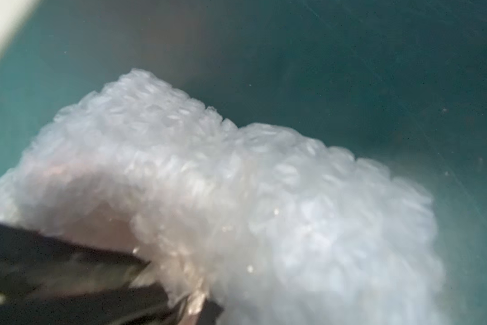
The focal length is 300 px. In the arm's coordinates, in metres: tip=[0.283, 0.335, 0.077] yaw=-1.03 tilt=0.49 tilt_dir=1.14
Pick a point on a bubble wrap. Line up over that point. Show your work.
Bubble wrap: pixel (310, 300)
Spot straight below the gripper: (278, 216)
Gap right in the picture ≈ 0.021 m
Gap up in the picture ≈ 0.011 m, after correcting for the viewing angle (in raw pixels, the point is below the landing spot)
Picture right, in the arm's axes = (cos(yaw), sin(yaw)) = (cos(-1.03), sin(-1.03)) = (0.515, -0.857)
Picture up, in the arm's axes = (-sin(yaw), cos(yaw)) = (0.857, 0.515)
Move = gap right × picture right + gap up × picture up = 0.021 × (0.515, -0.857) + 0.011 × (0.857, 0.515) = (0.020, -0.012) m
Goal = tip + move = (0.283, 0.335) + (0.020, -0.012) = (0.303, 0.323) m
Distance to move = √(0.020² + (-0.012)²) = 0.023 m
Lined up already (within 0.02 m)? 0.023 ≥ 0.02, so no
